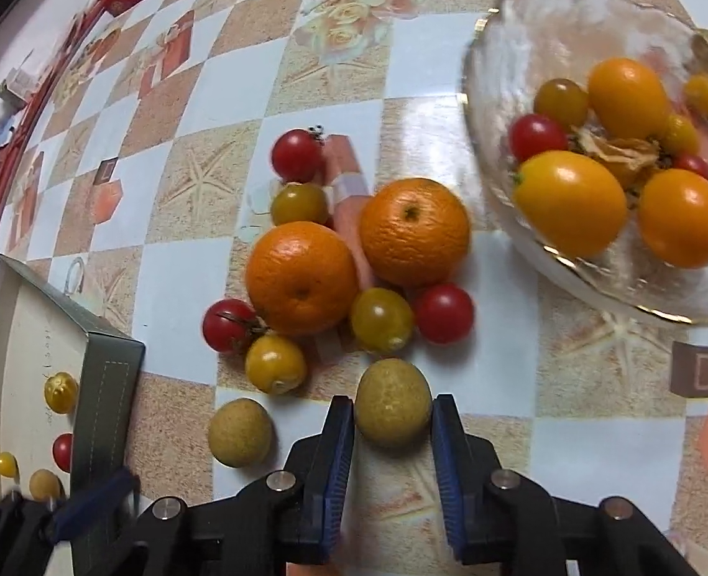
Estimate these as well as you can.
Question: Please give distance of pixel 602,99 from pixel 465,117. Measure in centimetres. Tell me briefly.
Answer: Approximately 6.2 cm.

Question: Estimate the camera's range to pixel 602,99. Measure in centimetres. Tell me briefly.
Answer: Approximately 10.5 cm.

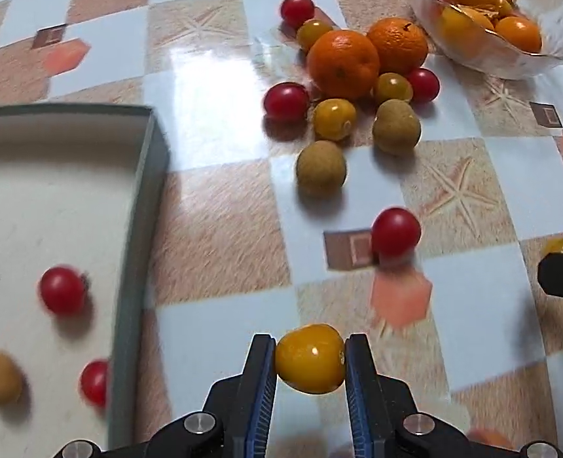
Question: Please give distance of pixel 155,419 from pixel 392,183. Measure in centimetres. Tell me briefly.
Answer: Approximately 16.3 cm.

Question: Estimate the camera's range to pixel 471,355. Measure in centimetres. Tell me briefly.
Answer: Approximately 17.6 cm.

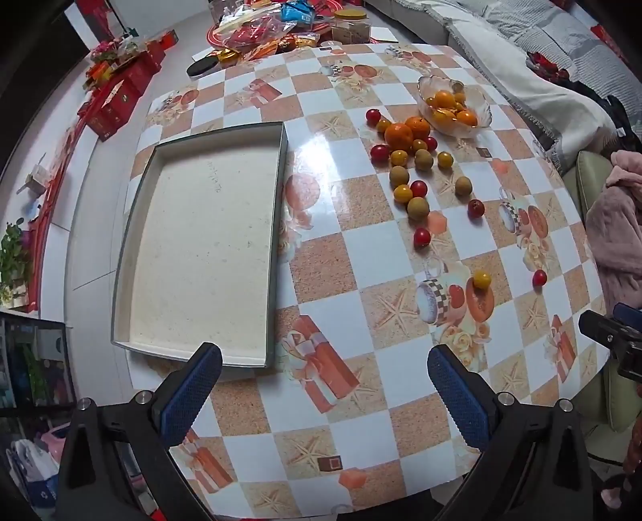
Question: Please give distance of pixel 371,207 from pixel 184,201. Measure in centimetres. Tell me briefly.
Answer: Approximately 24.7 cm.

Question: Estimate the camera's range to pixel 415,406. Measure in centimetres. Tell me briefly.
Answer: Approximately 22.5 cm.

